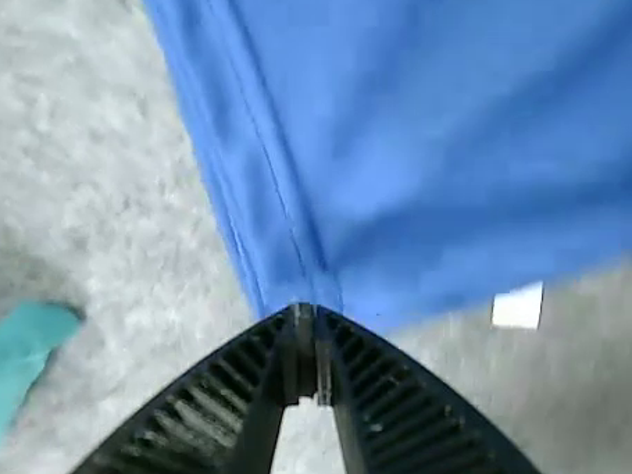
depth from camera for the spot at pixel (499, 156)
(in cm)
17.6
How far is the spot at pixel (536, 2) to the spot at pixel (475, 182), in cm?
5.0
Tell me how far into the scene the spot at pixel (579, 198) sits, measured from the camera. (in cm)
17.8
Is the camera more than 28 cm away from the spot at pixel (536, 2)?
no
